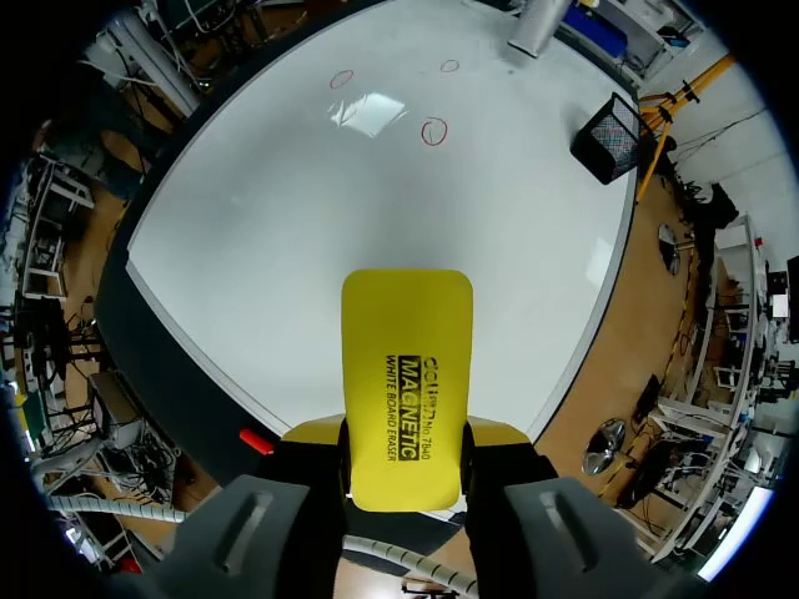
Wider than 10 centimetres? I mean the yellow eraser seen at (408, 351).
No.
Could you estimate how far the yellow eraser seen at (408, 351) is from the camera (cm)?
9.5 centimetres.
